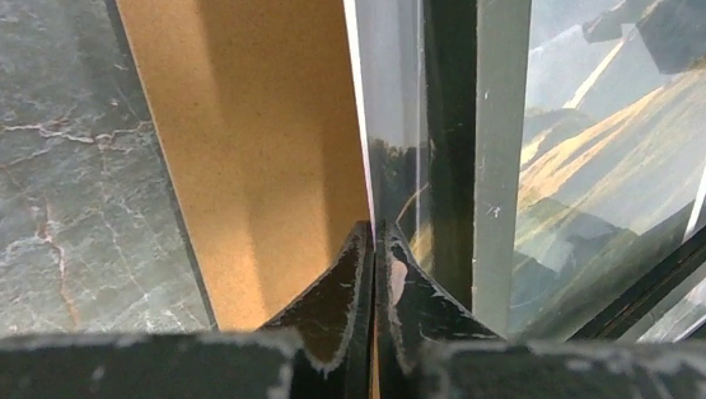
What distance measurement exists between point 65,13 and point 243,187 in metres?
0.06

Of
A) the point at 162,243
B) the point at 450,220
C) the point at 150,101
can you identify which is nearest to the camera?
the point at 150,101

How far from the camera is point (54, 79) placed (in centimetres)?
11.6

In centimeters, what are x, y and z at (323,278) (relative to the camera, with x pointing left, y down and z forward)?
(0.5, 1.4, 10.3)

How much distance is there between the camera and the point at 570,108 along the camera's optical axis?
0.734ft

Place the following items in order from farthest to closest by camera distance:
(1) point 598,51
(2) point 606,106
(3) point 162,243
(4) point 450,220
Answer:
(2) point 606,106
(1) point 598,51
(4) point 450,220
(3) point 162,243

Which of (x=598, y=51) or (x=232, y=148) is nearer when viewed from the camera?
(x=232, y=148)

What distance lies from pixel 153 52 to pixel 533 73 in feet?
0.44

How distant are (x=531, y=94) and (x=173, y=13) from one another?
5.34 inches

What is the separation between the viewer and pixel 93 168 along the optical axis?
13.0 centimetres

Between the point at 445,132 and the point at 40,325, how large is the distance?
11.9 cm

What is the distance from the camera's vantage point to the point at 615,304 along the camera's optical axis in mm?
346

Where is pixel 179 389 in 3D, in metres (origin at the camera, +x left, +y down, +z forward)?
(0.010, 0.011, 0.034)

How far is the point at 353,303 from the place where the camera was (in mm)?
91

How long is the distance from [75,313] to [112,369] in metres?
0.13

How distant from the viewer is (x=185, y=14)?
123 millimetres

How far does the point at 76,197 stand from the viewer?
13.2 cm

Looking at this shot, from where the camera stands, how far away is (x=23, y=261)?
0.13m

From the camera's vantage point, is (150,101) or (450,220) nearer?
(150,101)

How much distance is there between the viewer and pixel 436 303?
0.296 feet

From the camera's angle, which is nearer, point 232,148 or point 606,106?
point 232,148

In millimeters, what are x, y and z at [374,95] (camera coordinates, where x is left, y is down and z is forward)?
(-6, -28, 149)
